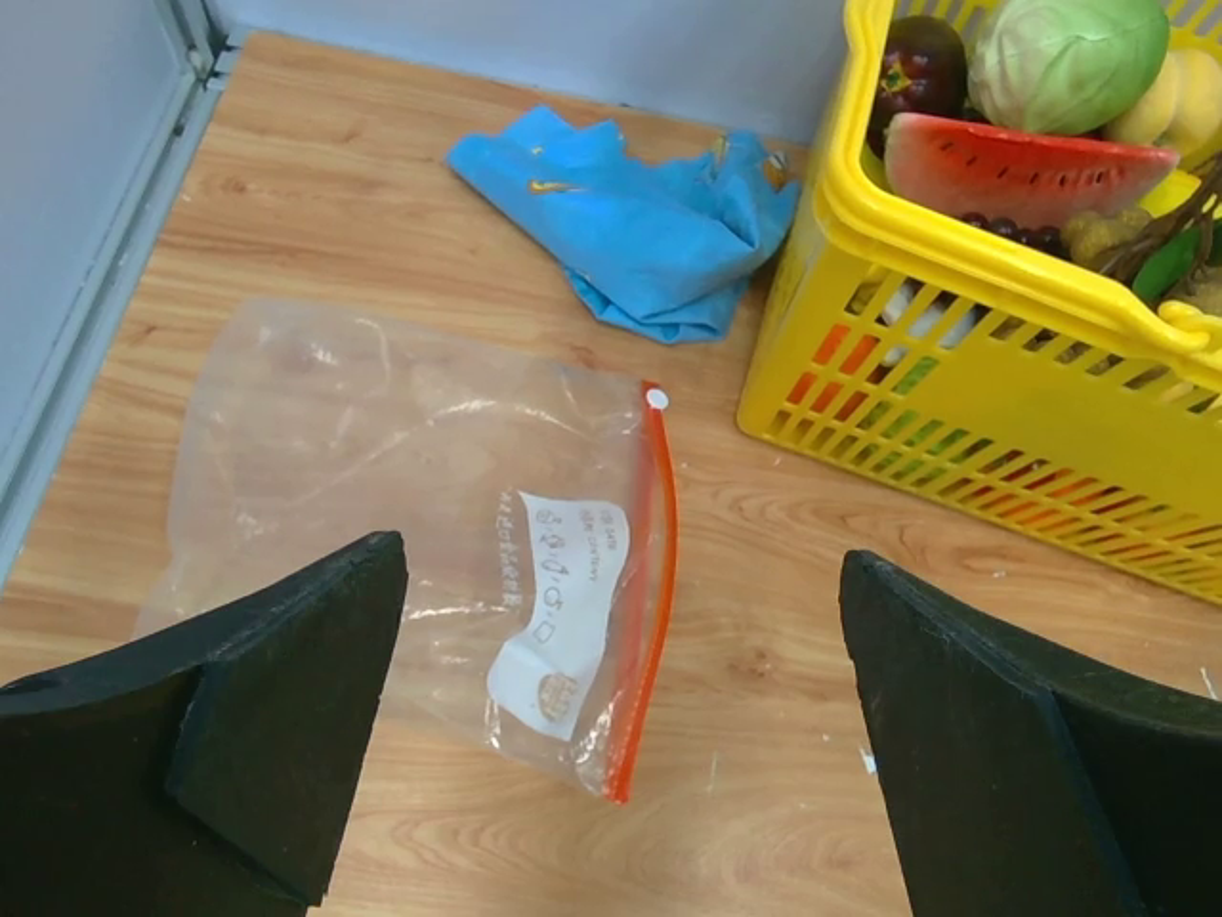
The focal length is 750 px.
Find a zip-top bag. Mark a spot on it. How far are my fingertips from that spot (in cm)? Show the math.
Where the fingertips would meet: pixel (619, 558), depth ≈ 14.9 cm
Zip-top bag: pixel (365, 478), depth ≈ 44.6 cm
Ahead = object depth − fingertip depth = 44.6 − 14.9 = 29.7 cm
Right of the fingertips ≈ -15.3 cm
Down from the fingertips ≈ -1.1 cm
Distance = √(ahead² + right² + down²) = √(29.7² + (-15.3)² + (-1.1)²) = 33.4 cm
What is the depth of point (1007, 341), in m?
0.321
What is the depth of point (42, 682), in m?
0.074
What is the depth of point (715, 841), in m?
0.399
